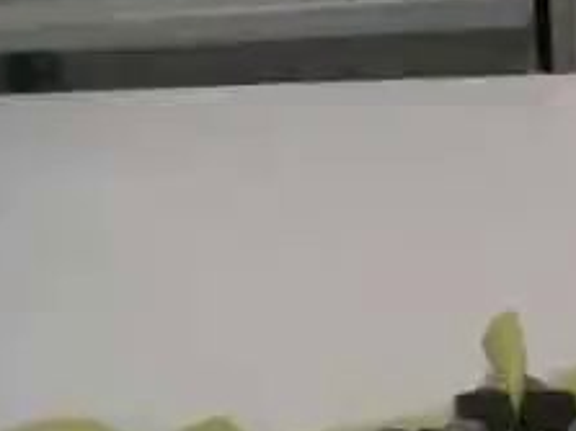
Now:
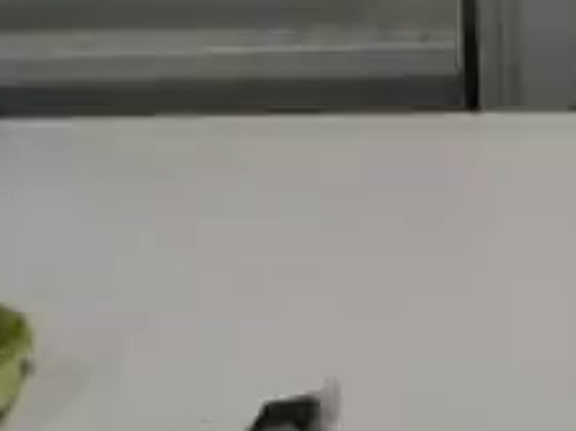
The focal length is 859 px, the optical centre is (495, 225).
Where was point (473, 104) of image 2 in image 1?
[545, 58]
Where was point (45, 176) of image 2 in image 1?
[85, 158]
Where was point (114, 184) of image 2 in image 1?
[157, 166]
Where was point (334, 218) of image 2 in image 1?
[395, 203]
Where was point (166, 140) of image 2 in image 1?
[214, 113]
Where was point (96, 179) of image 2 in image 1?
[139, 160]
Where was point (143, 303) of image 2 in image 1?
[181, 311]
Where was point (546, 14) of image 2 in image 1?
out of view
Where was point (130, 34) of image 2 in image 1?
out of view
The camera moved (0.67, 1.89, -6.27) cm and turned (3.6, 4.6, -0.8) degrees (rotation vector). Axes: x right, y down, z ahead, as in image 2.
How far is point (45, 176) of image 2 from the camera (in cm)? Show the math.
Match in image 1: (85, 158)
Lens distortion: small
Without the rotation = (85, 158) rotated by (-3.6, -4.6, 0.8) degrees = (-1, 204)
Parallax in x = -1 - 45 = -46 px
Pixels from centre = -1 - 495 = -496 px
Depth = (focal length × move right - pixels from centre × move ahead) / parallax = (859 × 0.67 - (-496) × (-6.27)) / (-46) = (575.53 - 3109.92) / (-46) = -2534.39 / (-46) = 55.1 cm
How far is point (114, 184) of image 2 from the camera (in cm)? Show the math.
Match in image 1: (157, 166)
Lens distortion: small
Without the rotation = (157, 166) rotated by (-3.6, -4.6, 0.8) degrees = (76, 214)
Parallax in x = 76 - 114 = -38 px
Pixels from centre = 76 - 495 = -419 px
Depth = (focal length × move right - pixels from centre × move ahead) / parallax = (859 × 0.67 - (-419) × (-6.27)) / (-38) = (575.53 - 2627.13) / (-38) = -2051.6 / (-38) = 54.0 cm
